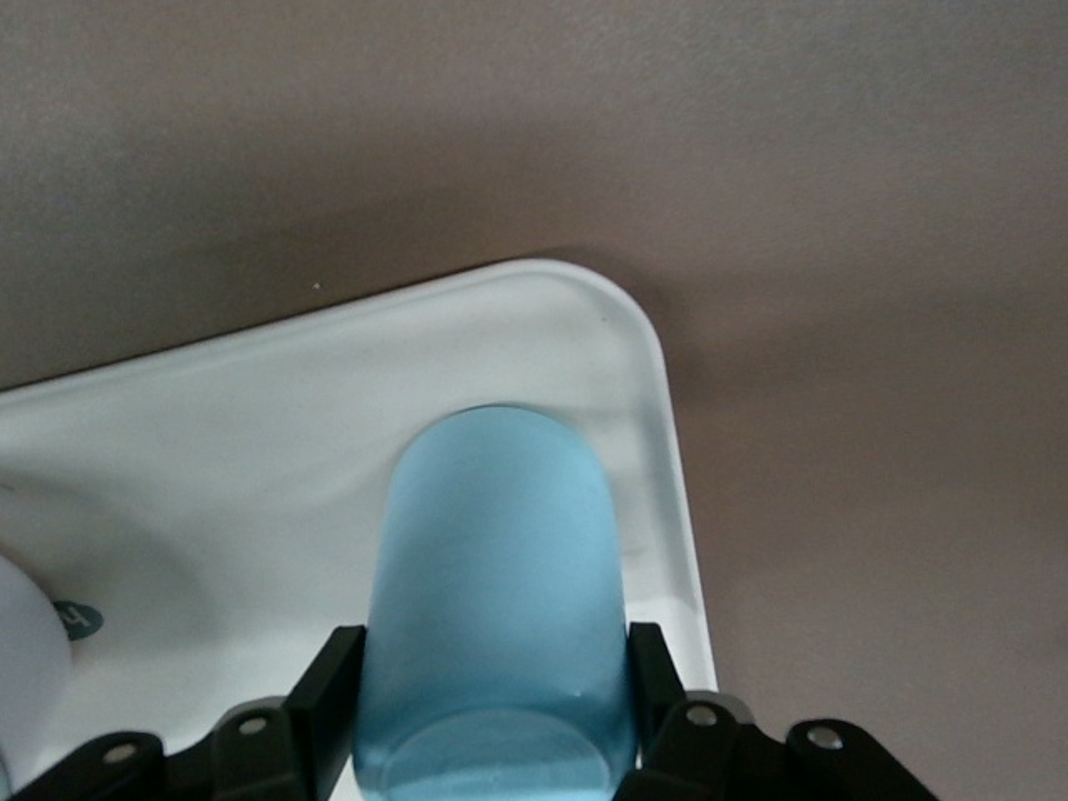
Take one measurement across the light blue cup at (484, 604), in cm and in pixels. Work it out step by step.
Real span ≈ 5.7 cm
Opposite edges: (372, 604), (623, 604)
Apparent span = 623 - 372 = 251 px
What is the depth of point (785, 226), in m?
0.17
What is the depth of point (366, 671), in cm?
13.3
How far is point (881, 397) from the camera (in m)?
0.20
